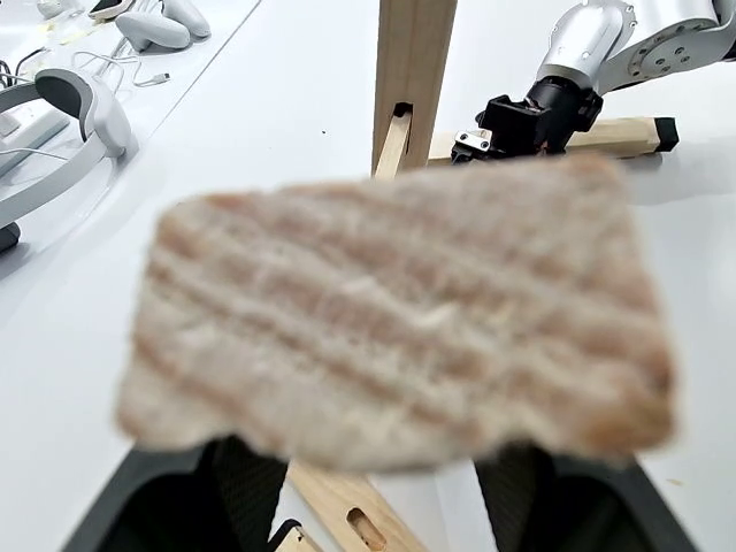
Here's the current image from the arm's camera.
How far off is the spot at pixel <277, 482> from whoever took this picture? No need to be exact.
The spot at pixel <277, 482> lies at roughly 8cm from the camera.

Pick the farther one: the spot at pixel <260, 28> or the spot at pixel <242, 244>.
Of the spot at pixel <260, 28> and the spot at pixel <242, 244>, the camera is farther from the spot at pixel <260, 28>.

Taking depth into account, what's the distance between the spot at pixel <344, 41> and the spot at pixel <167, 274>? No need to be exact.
The real-world distance between the spot at pixel <344, 41> and the spot at pixel <167, 274> is approximately 57cm.

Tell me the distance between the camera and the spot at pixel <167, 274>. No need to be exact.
From the viewpoint of this photo, the spot at pixel <167, 274> is 7cm away.

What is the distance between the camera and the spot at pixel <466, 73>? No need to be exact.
The camera is separated from the spot at pixel <466, 73> by 43cm.

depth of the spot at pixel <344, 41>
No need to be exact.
Looking through the camera, the spot at pixel <344, 41> is about 50cm away.

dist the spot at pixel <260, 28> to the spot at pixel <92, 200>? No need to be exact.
Going straight from the spot at pixel <260, 28> to the spot at pixel <92, 200> covers 37cm.

